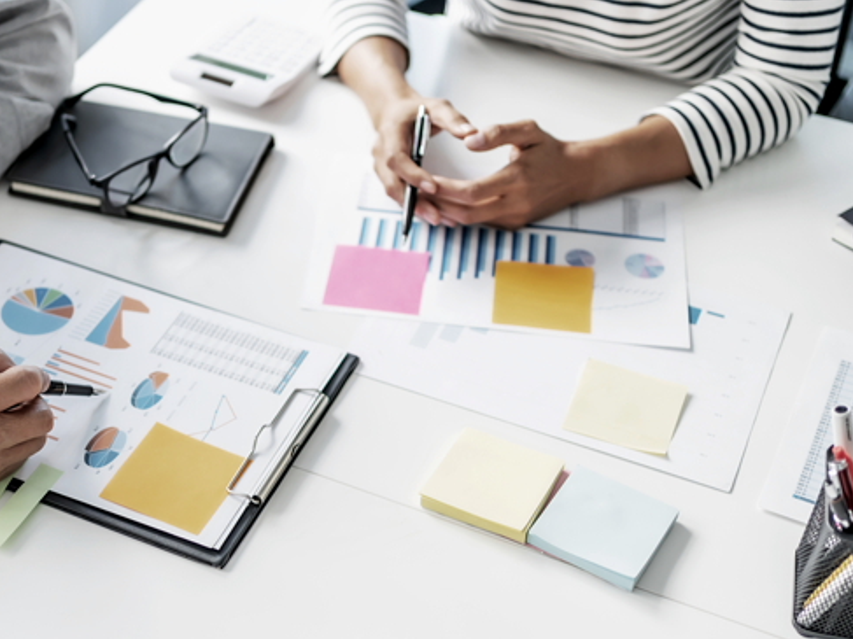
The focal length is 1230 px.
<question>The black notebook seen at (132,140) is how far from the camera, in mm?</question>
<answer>I'd estimate 1031 millimetres.</answer>
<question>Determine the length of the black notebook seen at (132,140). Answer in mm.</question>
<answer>I'd put the black notebook seen at (132,140) at 193 millimetres.</answer>
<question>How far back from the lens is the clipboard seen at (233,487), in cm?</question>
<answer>The depth is 79.5 centimetres.</answer>
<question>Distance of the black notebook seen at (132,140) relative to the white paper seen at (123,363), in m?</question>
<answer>Close to 0.250 metres.</answer>
